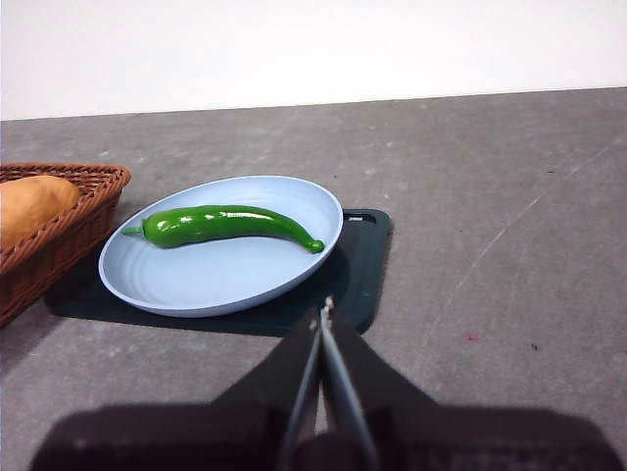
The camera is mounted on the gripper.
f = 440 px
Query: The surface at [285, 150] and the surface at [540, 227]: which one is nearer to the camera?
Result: the surface at [540, 227]
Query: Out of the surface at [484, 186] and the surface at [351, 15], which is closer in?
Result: the surface at [484, 186]
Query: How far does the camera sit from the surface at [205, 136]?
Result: 66.0 cm
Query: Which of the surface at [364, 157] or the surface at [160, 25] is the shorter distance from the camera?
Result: the surface at [364, 157]
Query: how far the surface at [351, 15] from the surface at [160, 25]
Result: 30.9 cm
